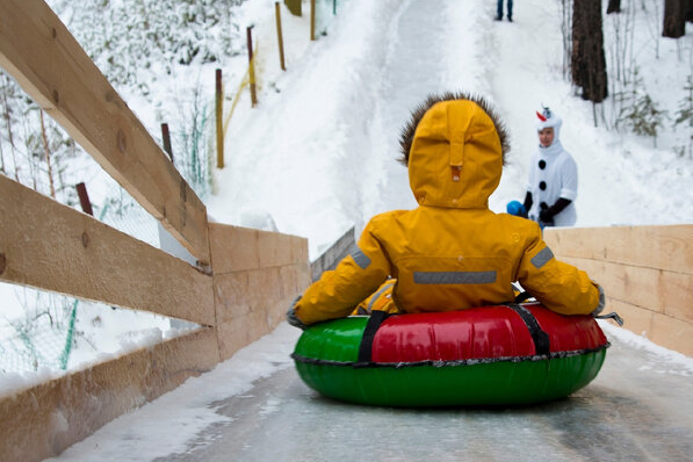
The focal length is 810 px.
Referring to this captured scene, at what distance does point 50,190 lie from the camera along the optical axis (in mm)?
9677

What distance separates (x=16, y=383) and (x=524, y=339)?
1495 millimetres

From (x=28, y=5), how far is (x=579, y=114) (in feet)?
39.1

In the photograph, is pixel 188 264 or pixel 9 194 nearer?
pixel 9 194

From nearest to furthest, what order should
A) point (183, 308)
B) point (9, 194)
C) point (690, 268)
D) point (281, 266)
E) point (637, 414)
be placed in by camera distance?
point (9, 194) → point (637, 414) → point (183, 308) → point (690, 268) → point (281, 266)

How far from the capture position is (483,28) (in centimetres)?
1615

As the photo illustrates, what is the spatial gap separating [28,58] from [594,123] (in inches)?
458

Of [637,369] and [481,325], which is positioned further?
[637,369]

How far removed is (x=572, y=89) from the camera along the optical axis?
44.2 feet

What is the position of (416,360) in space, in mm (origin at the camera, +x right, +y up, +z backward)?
(227, -416, -2574)

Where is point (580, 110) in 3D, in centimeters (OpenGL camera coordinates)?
(383, 196, -1288)

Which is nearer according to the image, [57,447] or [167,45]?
[57,447]

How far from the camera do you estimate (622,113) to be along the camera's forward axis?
40.1 ft

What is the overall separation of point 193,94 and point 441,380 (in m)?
11.8

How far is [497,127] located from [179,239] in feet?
4.05

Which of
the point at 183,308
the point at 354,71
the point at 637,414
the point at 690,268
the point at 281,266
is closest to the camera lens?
the point at 637,414

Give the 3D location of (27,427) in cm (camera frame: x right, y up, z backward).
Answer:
(-66, -41, -176)

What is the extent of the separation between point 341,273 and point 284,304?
2.70m

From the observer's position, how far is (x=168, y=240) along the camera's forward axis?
318 cm

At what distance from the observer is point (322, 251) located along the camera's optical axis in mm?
7770

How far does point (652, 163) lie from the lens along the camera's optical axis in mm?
10983

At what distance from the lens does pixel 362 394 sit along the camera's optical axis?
8.77 feet

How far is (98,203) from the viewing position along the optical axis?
1149cm
